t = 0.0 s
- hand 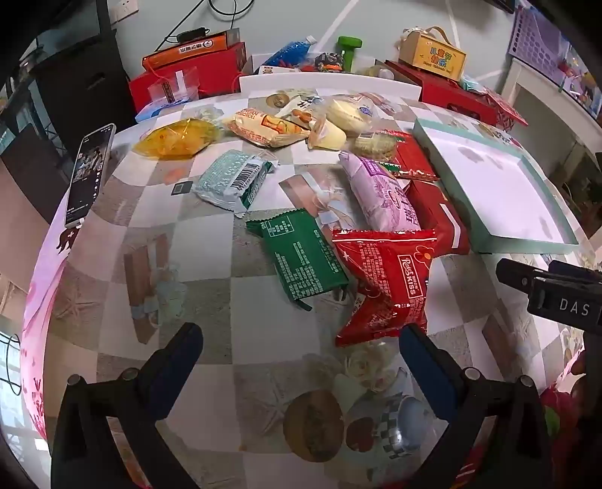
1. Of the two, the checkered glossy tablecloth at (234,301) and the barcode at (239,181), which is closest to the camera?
The checkered glossy tablecloth
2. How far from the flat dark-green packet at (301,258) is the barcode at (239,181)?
Roughly 9.5 centimetres
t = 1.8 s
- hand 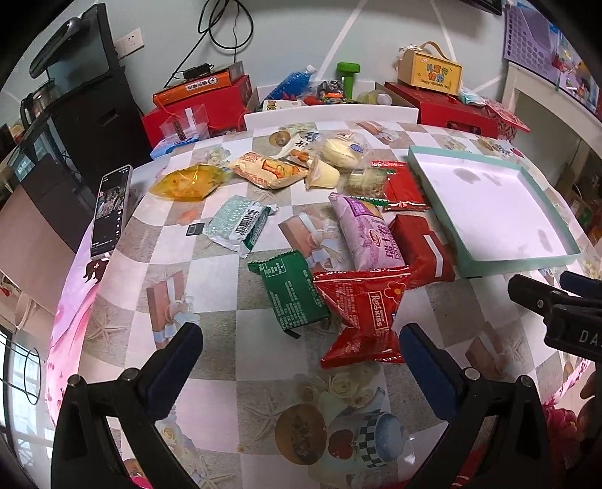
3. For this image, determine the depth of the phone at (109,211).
Roughly 27.9 centimetres
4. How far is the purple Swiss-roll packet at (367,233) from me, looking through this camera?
Roughly 20.1 centimetres
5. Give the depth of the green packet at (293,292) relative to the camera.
Roughly 19.2 centimetres
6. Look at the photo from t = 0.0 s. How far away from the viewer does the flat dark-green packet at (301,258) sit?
Roughly 15.9 centimetres
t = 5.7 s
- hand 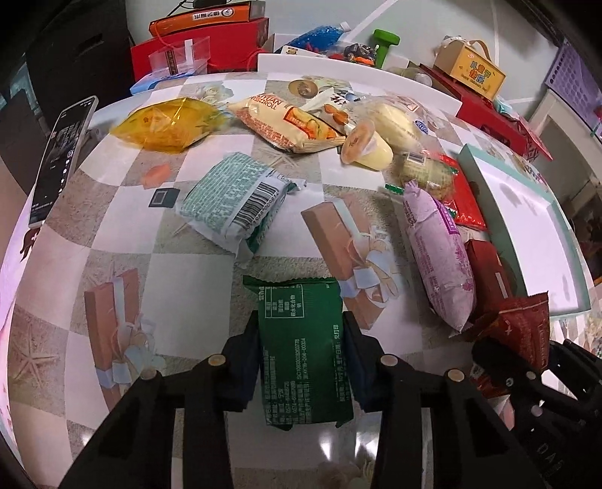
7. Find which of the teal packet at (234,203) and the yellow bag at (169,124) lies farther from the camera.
The yellow bag
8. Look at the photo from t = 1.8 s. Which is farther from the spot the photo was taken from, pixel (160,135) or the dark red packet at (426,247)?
Pixel (160,135)
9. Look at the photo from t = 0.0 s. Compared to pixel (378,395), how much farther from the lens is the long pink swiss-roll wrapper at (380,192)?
Roughly 4.0 centimetres
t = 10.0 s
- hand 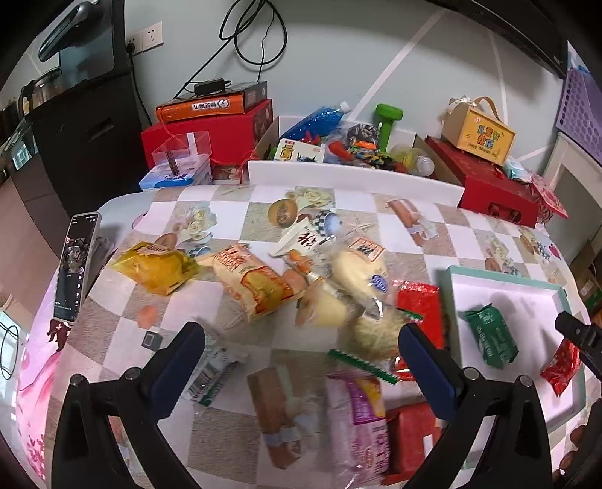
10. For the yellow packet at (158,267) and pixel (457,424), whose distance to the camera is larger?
The yellow packet at (158,267)
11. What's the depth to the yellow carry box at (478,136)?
Roughly 42.4 centimetres
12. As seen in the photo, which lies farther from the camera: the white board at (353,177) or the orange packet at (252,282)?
The white board
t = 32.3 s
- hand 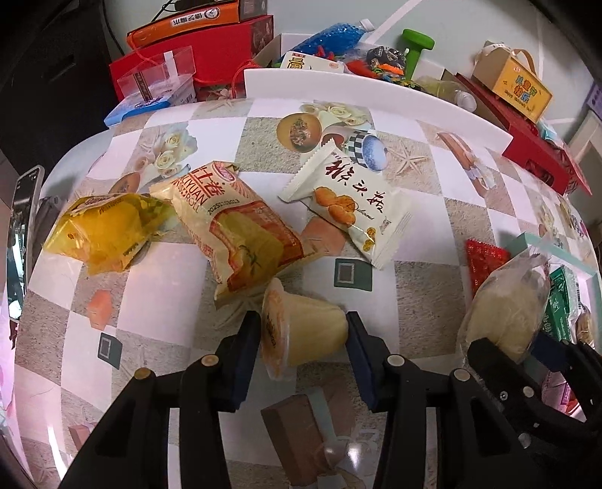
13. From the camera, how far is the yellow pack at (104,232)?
Roughly 10.4 centimetres
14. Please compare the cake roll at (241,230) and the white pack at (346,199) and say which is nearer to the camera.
The cake roll
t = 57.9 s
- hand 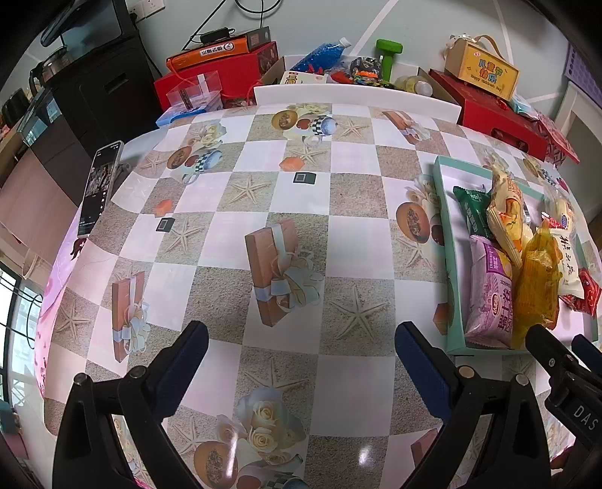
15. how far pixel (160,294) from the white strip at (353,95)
Roughly 43.1 centimetres
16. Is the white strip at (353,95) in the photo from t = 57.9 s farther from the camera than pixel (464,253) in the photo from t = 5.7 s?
Yes
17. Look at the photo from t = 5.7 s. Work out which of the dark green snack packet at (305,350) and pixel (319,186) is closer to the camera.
The dark green snack packet at (305,350)
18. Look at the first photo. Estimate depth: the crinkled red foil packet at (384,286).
Roughly 12.5 centimetres
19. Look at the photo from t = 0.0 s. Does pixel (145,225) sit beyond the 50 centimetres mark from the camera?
No
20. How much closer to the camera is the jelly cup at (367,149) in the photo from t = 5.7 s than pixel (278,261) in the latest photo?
4.5 centimetres
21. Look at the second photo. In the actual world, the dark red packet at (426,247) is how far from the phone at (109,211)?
Roughly 44.7 centimetres
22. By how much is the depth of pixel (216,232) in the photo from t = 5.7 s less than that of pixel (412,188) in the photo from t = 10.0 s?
23.6 centimetres
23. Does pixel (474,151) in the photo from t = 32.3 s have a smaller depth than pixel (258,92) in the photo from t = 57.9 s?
Yes
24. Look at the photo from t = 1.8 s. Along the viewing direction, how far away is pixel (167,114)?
Roughly 47.5 centimetres
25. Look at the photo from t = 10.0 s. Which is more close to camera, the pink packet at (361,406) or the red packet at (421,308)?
The pink packet
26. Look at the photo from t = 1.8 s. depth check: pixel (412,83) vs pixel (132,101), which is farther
Pixel (412,83)
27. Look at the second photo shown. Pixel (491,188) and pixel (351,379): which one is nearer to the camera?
Pixel (351,379)
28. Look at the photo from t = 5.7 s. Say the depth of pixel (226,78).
Roughly 24.5 centimetres
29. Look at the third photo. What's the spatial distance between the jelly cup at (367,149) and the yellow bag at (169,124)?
Roughly 17.1 centimetres
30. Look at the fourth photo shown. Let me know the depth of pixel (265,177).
Roughly 38.0 centimetres
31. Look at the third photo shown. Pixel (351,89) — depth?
Roughly 26.8 centimetres
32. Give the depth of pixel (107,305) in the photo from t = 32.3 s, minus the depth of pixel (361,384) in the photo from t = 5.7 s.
4.8 centimetres
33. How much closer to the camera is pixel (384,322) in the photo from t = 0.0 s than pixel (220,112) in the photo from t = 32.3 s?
6.4 centimetres
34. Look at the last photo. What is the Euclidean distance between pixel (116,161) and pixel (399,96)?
Roughly 50.2 centimetres
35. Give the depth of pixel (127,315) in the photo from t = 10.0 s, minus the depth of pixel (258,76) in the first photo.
-14.3 centimetres
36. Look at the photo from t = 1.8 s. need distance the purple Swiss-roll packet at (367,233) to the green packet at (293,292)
Roughly 8.3 centimetres
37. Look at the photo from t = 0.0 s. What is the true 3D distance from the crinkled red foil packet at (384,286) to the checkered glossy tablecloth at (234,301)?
Roughly 10.8 centimetres
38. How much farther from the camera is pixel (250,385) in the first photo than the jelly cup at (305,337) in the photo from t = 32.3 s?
4.5 centimetres
